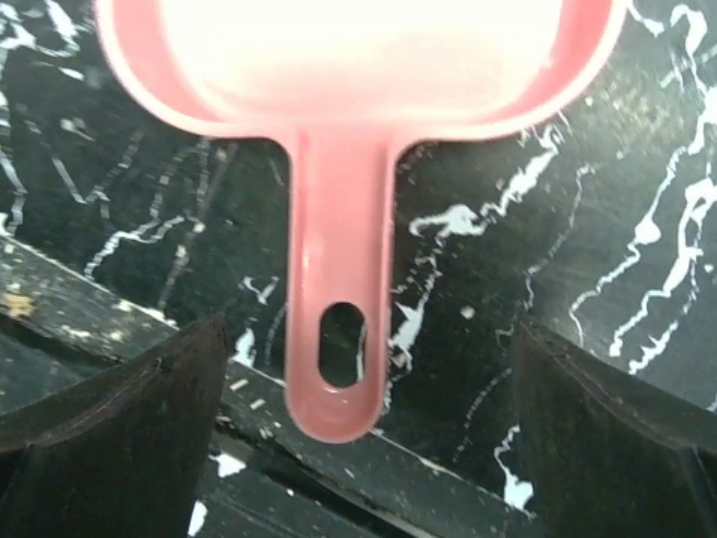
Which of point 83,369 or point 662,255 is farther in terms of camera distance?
point 83,369

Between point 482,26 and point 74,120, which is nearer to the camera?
point 482,26

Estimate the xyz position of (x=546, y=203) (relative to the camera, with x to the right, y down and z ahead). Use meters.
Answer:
(0.058, -0.020, 0.179)

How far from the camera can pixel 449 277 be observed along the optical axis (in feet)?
0.618

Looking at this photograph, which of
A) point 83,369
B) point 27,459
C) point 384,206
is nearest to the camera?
point 27,459

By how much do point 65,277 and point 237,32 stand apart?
0.109 m

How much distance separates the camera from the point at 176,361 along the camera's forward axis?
11.6cm

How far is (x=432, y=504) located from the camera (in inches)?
8.26

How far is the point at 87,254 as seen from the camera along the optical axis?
8.14 inches

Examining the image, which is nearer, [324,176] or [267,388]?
[324,176]

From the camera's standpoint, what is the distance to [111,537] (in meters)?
0.088

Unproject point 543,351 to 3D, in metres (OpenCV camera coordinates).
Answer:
(0.038, 0.017, 0.119)

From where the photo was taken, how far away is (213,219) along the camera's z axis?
197 millimetres

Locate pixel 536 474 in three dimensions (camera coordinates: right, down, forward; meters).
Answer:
(0.038, 0.044, 0.126)

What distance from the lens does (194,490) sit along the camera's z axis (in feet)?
0.425

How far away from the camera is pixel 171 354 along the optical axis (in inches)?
4.56

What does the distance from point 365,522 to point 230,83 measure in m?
0.161

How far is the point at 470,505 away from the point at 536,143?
12.7cm

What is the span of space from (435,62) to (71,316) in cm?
15.8

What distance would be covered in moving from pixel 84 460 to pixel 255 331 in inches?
4.86

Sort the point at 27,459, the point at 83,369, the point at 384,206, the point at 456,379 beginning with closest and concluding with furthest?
the point at 27,459 < the point at 384,206 < the point at 456,379 < the point at 83,369

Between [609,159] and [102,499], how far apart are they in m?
0.157

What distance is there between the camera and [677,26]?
0.532 feet
